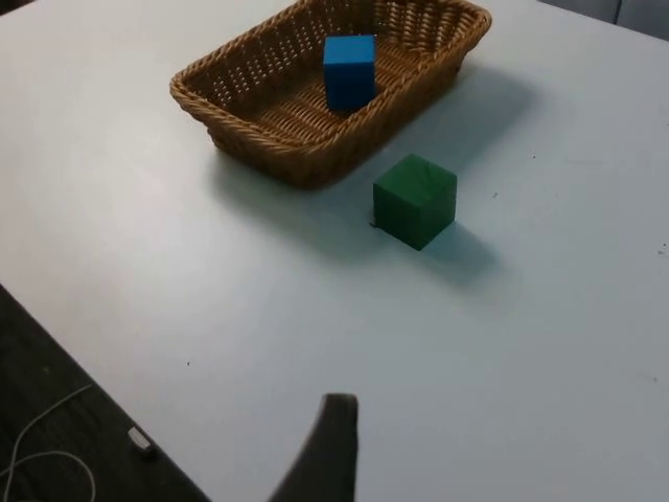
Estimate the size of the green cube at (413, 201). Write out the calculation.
True span ≈ 6.7 cm
Edge pixels: (394, 235), (435, 165)
Apparent span = √((435 − 394)² + (235 − 165)²) = 81 px
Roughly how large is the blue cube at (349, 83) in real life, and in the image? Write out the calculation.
True span ≈ 7.2 cm
Edge pixels: (349, 36), (349, 110)
Apparent span = 110 − 36 = 74 px
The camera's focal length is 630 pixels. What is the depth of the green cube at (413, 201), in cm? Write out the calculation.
Depth = focal length × true span ÷ apparent span = 630 × 6.7 ÷ 81 = 52.1 cm
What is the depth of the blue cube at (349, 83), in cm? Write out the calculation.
Depth = focal length × true span ÷ apparent span = 630 × 7.2 ÷ 74 = 61.3 cm
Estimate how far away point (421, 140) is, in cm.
63.1
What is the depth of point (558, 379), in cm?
44.5
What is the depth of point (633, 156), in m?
0.59
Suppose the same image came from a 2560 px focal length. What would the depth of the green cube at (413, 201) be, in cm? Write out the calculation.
Depth = focal length × true span ÷ apparent span = 2560 × 6.7 ÷ 81 = 211.8 cm
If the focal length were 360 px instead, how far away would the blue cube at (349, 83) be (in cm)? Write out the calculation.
Depth = focal length × true span ÷ apparent span = 360 × 7.2 ÷ 74 = 35.0 cm
